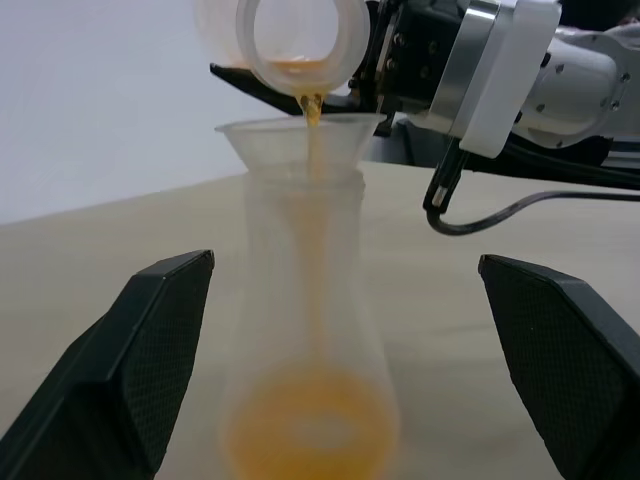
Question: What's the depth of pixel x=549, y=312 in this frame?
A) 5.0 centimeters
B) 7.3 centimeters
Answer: B

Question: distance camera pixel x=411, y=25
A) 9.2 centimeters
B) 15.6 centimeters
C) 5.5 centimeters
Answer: B

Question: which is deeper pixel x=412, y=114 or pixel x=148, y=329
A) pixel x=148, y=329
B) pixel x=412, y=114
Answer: B

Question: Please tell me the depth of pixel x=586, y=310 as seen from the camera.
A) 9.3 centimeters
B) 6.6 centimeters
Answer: B

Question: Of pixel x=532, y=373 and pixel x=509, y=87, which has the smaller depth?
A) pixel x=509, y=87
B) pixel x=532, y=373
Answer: B

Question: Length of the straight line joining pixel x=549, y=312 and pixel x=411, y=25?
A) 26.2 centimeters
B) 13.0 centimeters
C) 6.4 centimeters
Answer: B

